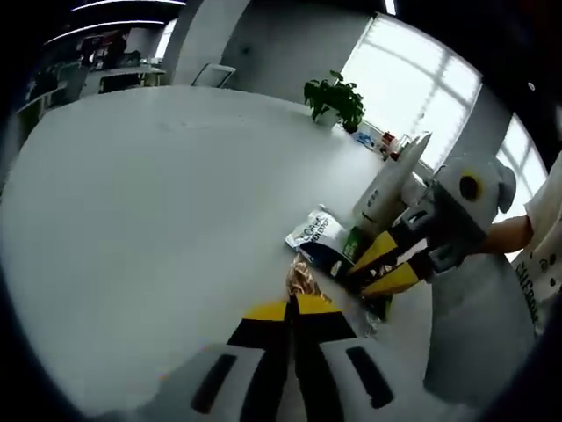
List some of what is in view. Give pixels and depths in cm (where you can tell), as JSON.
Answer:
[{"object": "potted plant", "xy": [335, 98], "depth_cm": 80.3}, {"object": "gold packet", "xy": [303, 277]}, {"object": "white tube", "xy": [391, 180], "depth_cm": 21.4}, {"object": "green packet", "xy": [356, 246], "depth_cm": 23.6}]

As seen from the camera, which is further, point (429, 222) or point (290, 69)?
point (290, 69)

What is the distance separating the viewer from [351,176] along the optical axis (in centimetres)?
46.4

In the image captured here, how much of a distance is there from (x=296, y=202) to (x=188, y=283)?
0.600 ft

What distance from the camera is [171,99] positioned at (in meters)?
0.45

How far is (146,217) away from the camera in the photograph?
14.7 centimetres

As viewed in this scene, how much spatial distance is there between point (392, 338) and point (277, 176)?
289 mm

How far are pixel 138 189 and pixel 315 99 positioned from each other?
956 mm

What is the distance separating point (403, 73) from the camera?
59.53 inches

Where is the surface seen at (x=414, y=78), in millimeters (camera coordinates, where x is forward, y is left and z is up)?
(1460, -1654, 1677)

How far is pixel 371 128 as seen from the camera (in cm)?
206.7

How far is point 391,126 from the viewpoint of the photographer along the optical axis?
1929mm

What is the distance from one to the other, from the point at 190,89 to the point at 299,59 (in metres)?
2.23

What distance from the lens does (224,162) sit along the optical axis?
0.900ft

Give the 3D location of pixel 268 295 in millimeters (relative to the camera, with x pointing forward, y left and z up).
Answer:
(146, 14, -73)

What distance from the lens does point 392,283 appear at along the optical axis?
0.400 feet

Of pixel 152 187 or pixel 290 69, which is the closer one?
pixel 152 187

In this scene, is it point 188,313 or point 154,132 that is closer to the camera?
point 188,313
